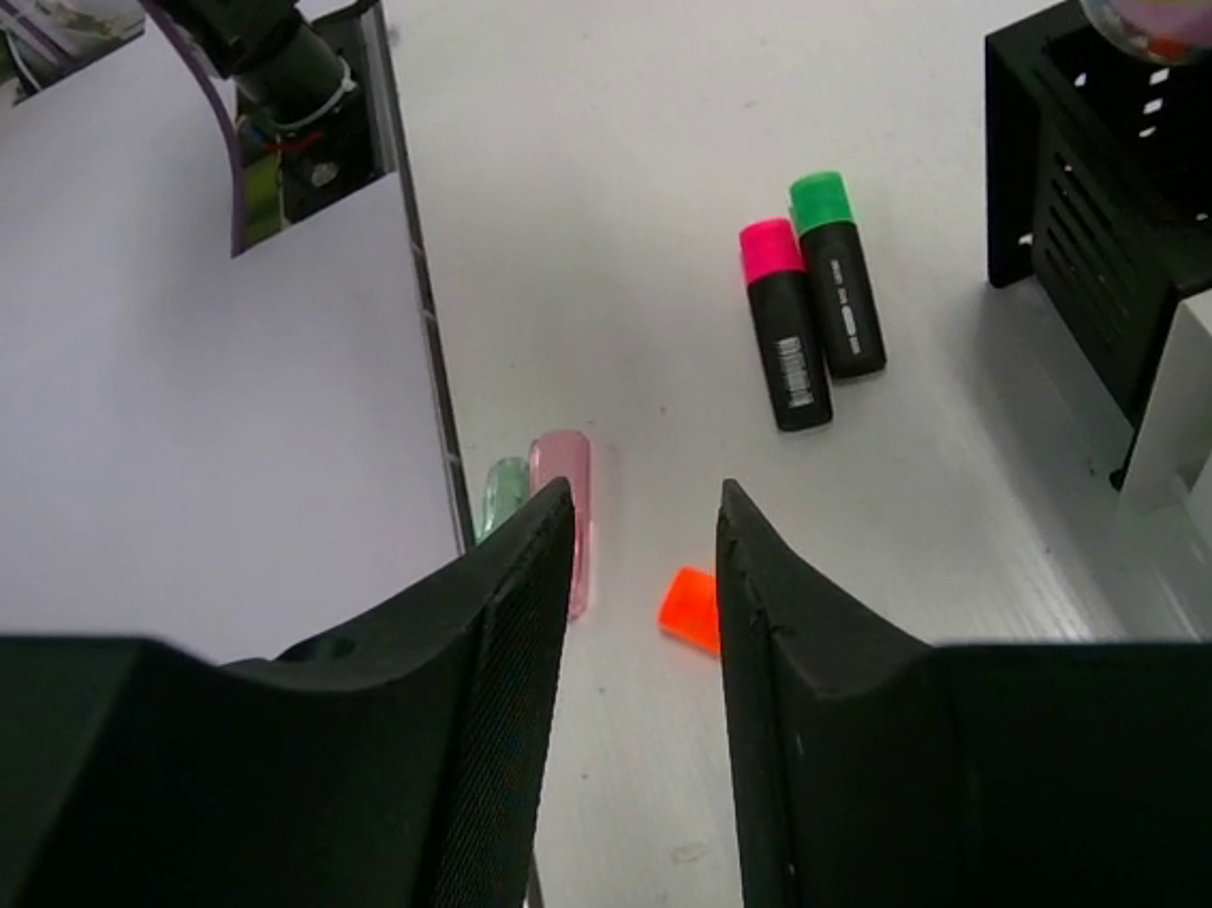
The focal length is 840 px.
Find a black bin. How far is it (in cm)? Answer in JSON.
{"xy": [1144, 186], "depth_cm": 21.2}
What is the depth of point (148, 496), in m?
0.465
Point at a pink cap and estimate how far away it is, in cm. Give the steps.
Pixel: (770, 251)
Endpoints: (742, 256), (795, 242)
Apparent span = √((795 − 742)² + (256 − 242)²) = 55 px
Real span ≈ 2.5 cm
Depth = focal length × real span ÷ apparent span = 840 × 2.5 ÷ 55 = 38.2 cm
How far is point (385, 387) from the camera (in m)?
0.443
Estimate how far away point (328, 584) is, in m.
0.396
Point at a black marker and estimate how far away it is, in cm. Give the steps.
Pixel: (832, 246)
Endpoints: (810, 281), (867, 269)
Apparent span = √((867 − 810)² + (281 − 269)²) = 58 px
Real span ≈ 2.5 cm
Depth = focal length × real span ÷ apparent span = 840 × 2.5 ÷ 58 = 36.2 cm
